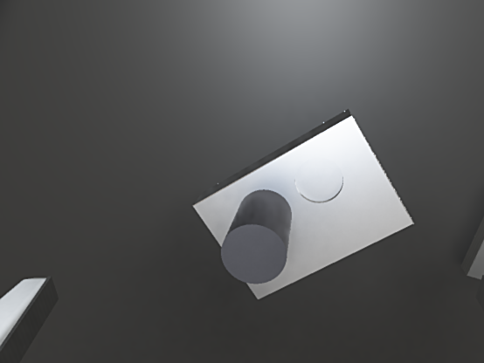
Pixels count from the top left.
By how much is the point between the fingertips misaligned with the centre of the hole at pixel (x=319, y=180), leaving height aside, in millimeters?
About 30mm.
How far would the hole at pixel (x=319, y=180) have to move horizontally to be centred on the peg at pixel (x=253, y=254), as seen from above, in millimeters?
About 42mm.
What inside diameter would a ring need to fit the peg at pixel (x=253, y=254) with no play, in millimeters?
About 35mm.
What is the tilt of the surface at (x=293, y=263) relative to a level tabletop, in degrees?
About 0 degrees.
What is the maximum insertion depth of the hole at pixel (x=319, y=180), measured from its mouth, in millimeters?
About 3mm.
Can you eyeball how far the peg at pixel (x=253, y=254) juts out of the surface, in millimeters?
About 51mm.
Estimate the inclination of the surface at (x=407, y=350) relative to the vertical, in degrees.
About 90 degrees.
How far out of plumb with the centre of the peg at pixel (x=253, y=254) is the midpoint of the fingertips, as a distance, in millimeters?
About 54mm.
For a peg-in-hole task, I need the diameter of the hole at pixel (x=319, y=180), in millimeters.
About 30mm.
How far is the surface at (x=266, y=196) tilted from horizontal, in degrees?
About 90 degrees.
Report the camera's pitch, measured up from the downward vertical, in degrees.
About 22 degrees.
